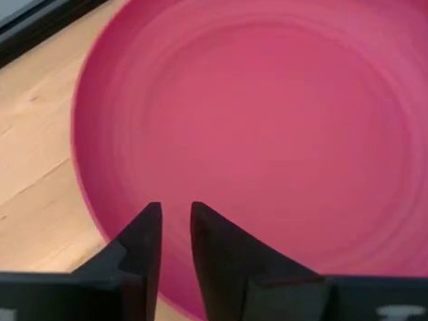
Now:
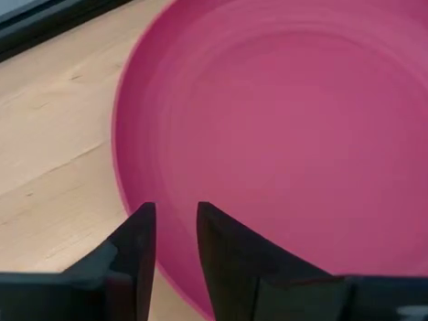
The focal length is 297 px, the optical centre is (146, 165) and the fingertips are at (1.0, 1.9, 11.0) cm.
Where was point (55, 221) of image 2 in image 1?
[31, 240]
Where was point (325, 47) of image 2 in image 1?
[274, 36]
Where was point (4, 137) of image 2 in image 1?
out of view
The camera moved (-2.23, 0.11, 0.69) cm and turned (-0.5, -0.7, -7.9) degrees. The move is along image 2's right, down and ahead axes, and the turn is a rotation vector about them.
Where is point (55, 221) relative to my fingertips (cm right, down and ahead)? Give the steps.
Same point in image 1: (31, 240)
Lens distortion: small
Without the rotation = (31, 240) rotated by (0.5, 0.7, 7.9) degrees = (26, 221)
Parallax in x = 26 - 55 = -29 px
Pixels from centre = 26 - 146 = -120 px
Depth = (focal length * move right - pixels from centre * move ahead) / parallax = (297 * (-2.23) - (-120) * 0.69) / (-29) = (-662.31 - (-82.8)) / (-29) = -579.51 / (-29) = 20.0 cm
Right of the camera = (x - centre x) * depth / focal length = (55 - 146) * 20.0 / 297 = -6.1 cm
Down from the camera = (y - centre y) * depth / focal length = (221 - 165) * 20.0 / 297 = 3.8 cm
Offset = (right, down, depth) - fingertips = (-6.1, 3.8, 20.0) - (1.0, 1.9, 11.0) = (-7.1, 1.9, 9.0) cm
Between the fingers? no
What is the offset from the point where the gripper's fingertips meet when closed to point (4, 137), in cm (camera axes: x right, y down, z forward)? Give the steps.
Same point in image 1: out of view, so can't triangulate
Estimated depth ≈ 22.0 cm
Right of the camera = (x - centre x) * depth / focal length = (4 - 146) * 22.0 / 297 = -10.5 cm
Down from the camera = (y - centre y) * depth / focal length = (137 - 165) * 22.0 / 297 = -2.1 cm
Offset = (right, down, depth) - fingertips = (-10.5, -2.1, 22.0) - (1.0, 1.9, 11.0) = (-11.5, -4.0, 11.0) cm
Between the fingers? no
